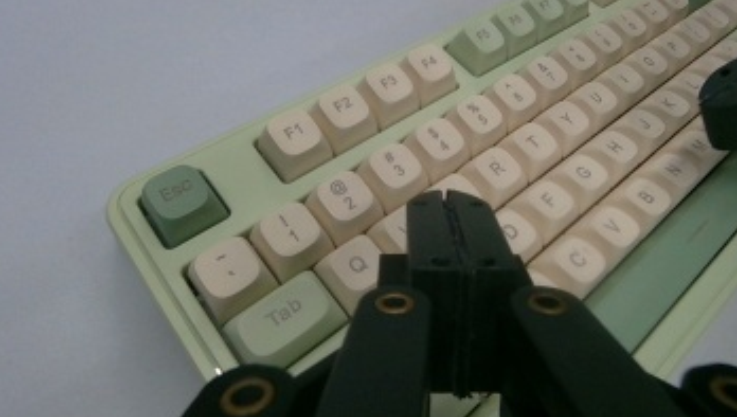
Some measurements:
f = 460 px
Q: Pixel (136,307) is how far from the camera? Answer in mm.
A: around 151 millimetres
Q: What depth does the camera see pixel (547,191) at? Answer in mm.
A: around 145 millimetres
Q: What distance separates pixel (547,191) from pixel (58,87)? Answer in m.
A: around 0.204 metres
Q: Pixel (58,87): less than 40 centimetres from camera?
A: yes
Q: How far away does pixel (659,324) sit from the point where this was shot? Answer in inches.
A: around 5.1 inches
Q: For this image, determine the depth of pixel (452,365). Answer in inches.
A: around 3.0 inches
